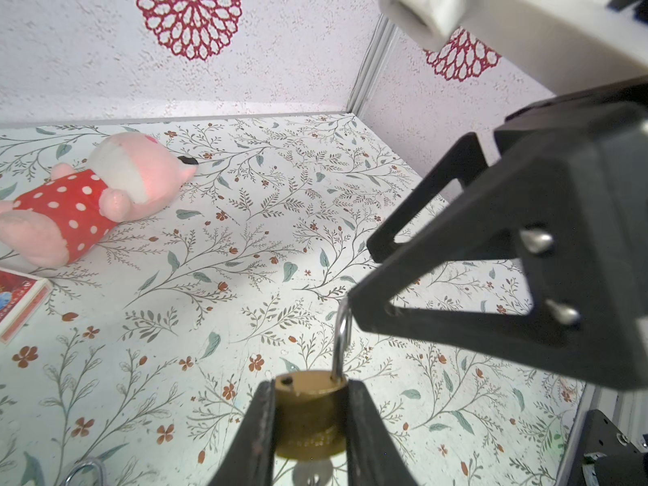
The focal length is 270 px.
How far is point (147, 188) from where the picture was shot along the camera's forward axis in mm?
292

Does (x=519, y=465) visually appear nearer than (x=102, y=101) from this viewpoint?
Yes

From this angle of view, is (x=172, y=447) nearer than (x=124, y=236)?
Yes

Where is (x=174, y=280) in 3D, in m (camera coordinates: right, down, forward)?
(-0.175, 0.040, 0.310)

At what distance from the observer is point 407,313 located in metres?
0.103

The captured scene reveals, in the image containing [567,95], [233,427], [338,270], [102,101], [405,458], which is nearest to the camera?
[567,95]

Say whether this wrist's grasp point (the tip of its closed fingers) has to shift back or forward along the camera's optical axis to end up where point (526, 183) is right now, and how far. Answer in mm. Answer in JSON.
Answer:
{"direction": "back", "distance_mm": 27}

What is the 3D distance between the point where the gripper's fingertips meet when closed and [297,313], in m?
0.249

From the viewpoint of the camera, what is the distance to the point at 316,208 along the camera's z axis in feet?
1.547

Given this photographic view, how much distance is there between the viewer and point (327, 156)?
0.590 m

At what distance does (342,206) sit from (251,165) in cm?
17.8

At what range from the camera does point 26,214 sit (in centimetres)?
21.8

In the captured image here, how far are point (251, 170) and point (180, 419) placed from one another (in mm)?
357

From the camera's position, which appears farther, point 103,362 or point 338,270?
point 338,270

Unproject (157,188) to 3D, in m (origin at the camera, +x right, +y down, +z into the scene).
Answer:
(-0.190, -0.059, 0.301)

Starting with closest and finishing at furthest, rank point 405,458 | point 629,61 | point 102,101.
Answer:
point 629,61 → point 405,458 → point 102,101

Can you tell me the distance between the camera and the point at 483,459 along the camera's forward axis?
1.025 feet

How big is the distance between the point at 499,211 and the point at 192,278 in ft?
1.057

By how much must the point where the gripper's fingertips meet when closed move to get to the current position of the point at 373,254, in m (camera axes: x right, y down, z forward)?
(0.035, -0.043, 0.075)

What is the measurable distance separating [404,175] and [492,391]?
43.6 cm

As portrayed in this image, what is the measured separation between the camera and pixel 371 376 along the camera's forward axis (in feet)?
1.062

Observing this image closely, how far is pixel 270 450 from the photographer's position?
2.52 inches

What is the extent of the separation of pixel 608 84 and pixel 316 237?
36.1 centimetres

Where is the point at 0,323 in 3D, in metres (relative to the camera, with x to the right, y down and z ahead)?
(-0.272, 0.064, 0.215)

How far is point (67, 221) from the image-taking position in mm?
245

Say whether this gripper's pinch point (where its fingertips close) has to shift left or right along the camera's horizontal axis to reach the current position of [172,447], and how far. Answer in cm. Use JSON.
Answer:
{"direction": "left", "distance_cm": 12.2}

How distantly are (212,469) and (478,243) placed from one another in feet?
0.880
